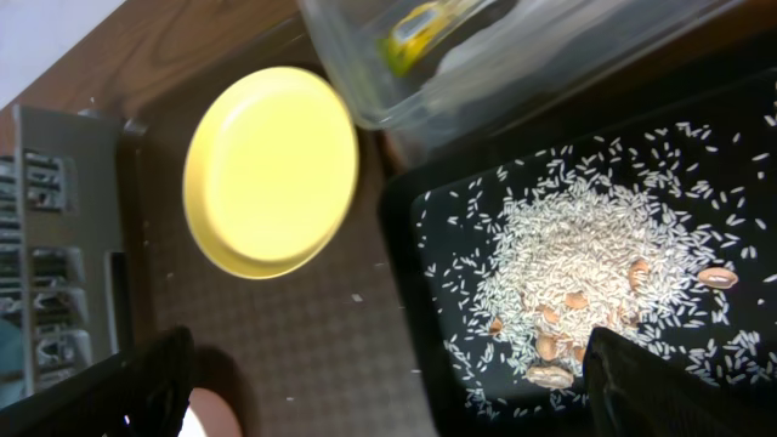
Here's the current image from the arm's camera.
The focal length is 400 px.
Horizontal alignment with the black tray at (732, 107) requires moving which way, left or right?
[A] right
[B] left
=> [A]
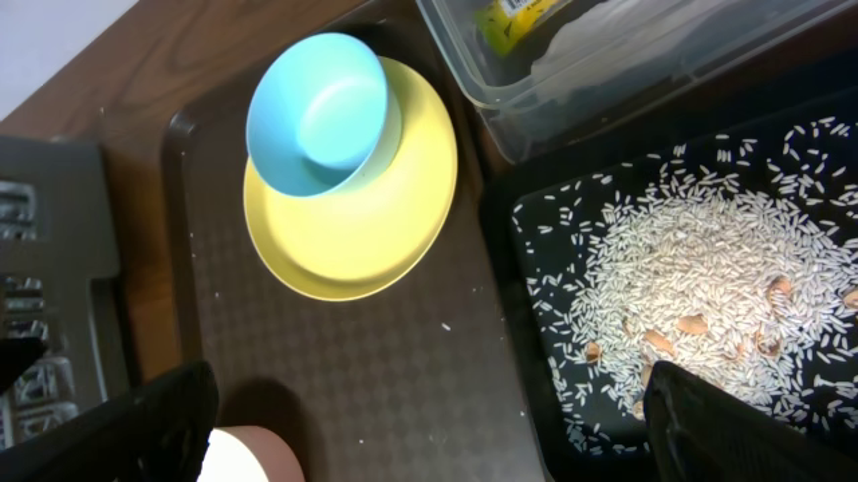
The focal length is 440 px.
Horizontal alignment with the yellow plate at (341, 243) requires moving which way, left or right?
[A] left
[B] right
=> [A]
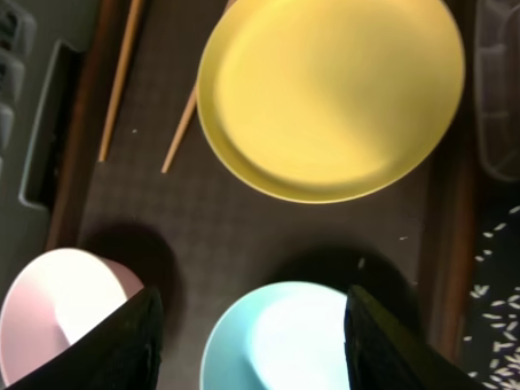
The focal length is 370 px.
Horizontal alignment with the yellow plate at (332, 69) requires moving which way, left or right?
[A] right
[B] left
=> [A]
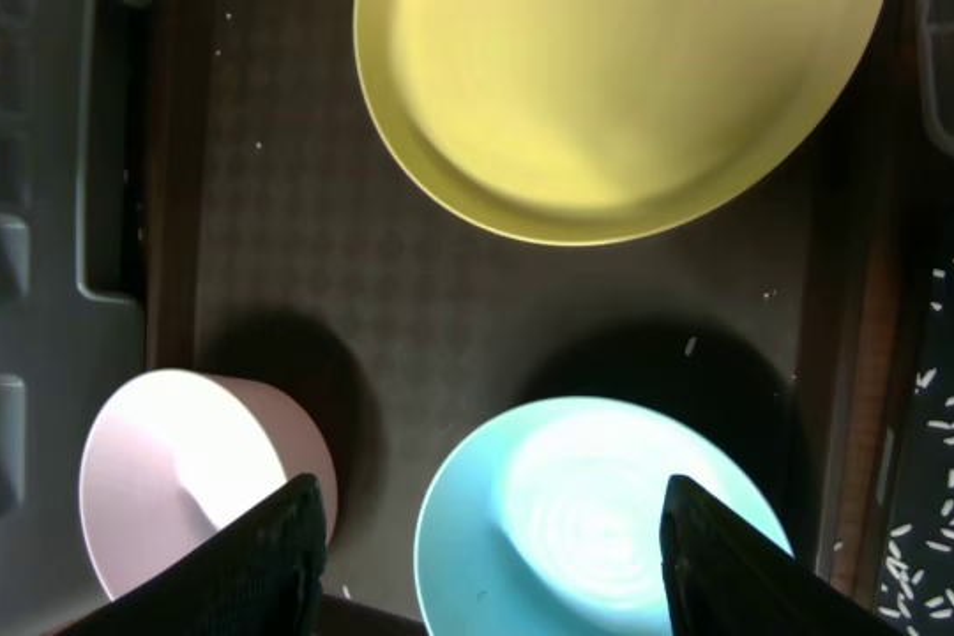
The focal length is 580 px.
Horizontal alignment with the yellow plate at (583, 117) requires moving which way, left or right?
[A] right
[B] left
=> [A]
